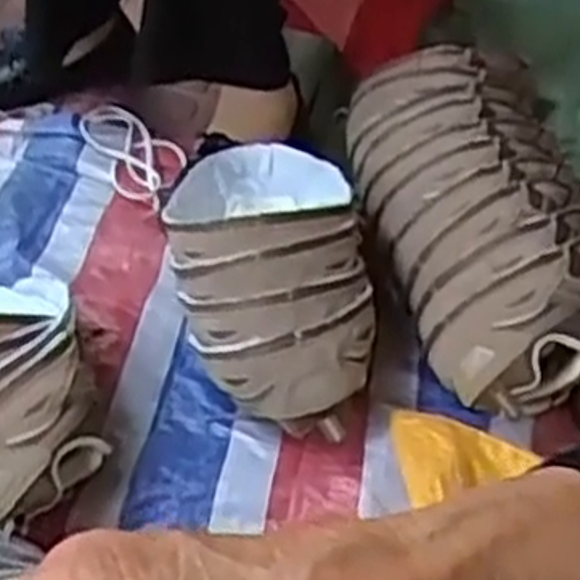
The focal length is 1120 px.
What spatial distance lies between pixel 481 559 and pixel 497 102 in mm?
1025

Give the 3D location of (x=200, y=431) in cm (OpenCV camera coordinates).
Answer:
(-8.2, 12.8, 102.7)

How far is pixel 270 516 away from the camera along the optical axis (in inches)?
38.25

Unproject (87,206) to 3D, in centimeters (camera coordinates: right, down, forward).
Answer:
(-22.7, -9.4, 125.4)

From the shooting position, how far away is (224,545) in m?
0.268

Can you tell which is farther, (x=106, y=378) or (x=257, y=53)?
(x=257, y=53)

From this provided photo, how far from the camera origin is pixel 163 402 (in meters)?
1.062

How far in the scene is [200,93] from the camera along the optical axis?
1.394 meters

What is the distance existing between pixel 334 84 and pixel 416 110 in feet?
0.704

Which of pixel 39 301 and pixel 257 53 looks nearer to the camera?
pixel 39 301

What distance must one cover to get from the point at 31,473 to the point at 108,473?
9.6 centimetres

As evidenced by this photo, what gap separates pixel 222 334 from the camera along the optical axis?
0.966 metres

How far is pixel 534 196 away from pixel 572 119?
47.3 cm

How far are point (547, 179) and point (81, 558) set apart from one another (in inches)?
38.03

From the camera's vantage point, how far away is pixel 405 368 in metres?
1.092

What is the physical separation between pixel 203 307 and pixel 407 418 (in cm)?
21.0

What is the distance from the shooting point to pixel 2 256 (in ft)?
3.899

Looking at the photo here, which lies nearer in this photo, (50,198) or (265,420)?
(265,420)

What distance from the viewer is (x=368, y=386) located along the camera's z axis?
1.096m

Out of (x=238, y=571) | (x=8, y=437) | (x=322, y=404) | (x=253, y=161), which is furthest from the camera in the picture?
(x=253, y=161)

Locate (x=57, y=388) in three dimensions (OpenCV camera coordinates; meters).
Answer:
(-0.182, 0.076, 0.881)

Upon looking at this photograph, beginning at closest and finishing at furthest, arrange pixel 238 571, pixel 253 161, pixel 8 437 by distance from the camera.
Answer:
pixel 238 571 → pixel 8 437 → pixel 253 161

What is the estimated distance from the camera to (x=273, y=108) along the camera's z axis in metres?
1.269
